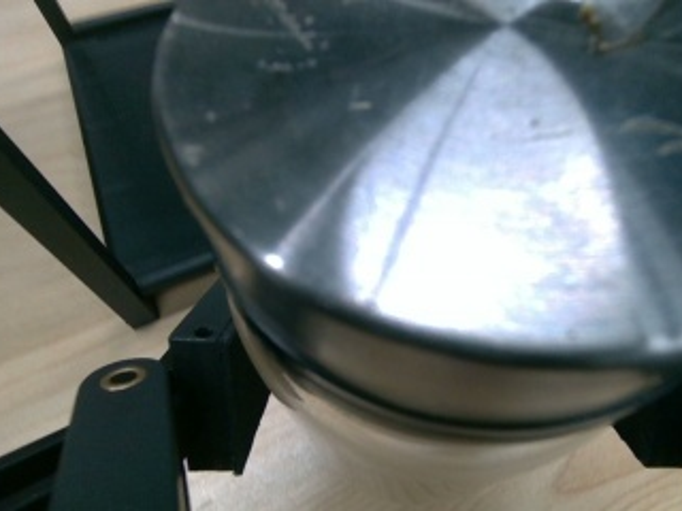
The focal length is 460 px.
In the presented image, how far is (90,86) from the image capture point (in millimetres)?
207

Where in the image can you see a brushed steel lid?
[476, 182]

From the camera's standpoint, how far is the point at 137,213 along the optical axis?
16.3 cm

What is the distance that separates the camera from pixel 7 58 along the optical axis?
0.755ft

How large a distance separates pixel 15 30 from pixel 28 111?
0.072 metres

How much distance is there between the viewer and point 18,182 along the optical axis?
0.092 meters

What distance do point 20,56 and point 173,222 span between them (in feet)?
0.484

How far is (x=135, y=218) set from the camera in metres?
0.162

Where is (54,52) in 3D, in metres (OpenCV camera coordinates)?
(-0.139, -0.099, 0.233)

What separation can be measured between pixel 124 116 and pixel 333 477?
0.531 ft

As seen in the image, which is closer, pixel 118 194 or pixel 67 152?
pixel 118 194

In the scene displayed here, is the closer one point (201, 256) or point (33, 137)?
point (201, 256)

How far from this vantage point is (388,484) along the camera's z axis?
0.117 m

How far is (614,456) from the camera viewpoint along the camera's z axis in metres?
0.117

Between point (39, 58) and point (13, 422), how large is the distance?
0.591ft

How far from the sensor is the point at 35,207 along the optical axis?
9.8cm

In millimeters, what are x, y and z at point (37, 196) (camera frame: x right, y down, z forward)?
(-61, -12, 97)
